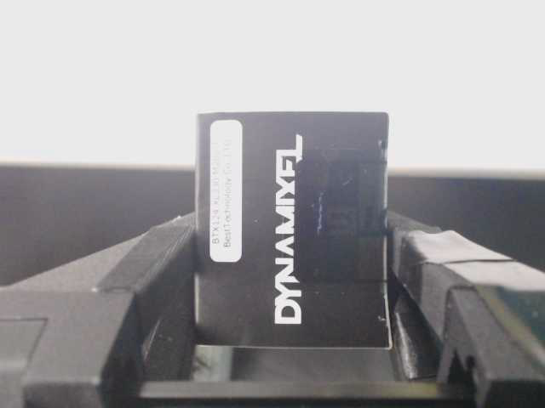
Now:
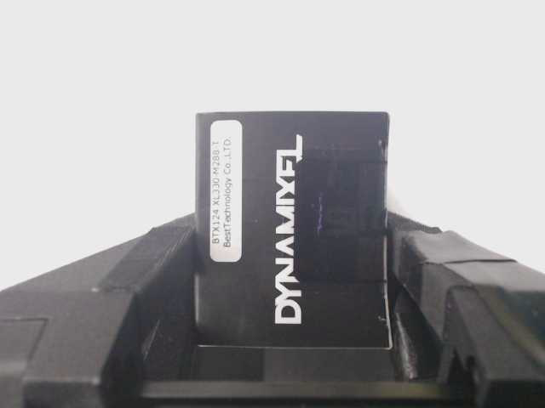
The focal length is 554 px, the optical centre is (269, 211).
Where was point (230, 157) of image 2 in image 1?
moved
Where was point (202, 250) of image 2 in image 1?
moved
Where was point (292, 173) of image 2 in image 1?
moved
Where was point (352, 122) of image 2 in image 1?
moved
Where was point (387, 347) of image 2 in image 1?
moved
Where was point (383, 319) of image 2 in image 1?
moved
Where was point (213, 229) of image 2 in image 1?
moved
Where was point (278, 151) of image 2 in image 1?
moved
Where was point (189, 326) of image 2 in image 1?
moved
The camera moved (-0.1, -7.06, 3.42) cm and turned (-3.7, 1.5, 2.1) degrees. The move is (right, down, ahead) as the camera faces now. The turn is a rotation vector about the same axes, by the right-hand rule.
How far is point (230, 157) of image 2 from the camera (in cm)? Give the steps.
Same point in image 1: it moved, so can't triangulate
Estimated depth ≈ 13.6 cm
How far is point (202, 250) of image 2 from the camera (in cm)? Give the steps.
Same point in image 1: it moved, so can't triangulate
Estimated depth ≈ 13.5 cm
